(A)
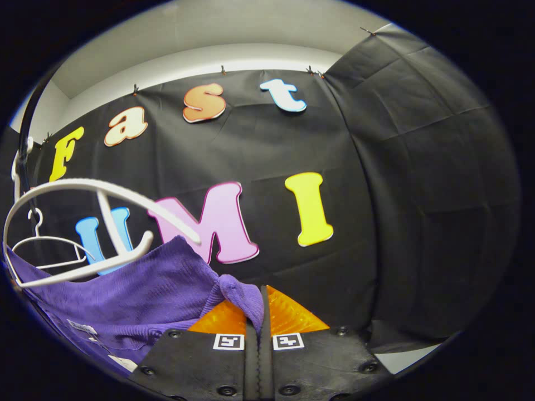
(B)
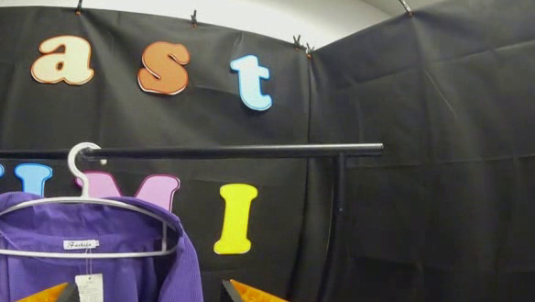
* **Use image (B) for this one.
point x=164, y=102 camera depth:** 100.5 centimetres
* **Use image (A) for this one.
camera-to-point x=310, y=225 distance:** 65.5 centimetres
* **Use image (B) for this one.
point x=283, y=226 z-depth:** 122.6 centimetres
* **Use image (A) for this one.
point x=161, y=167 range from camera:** 56.8 centimetres
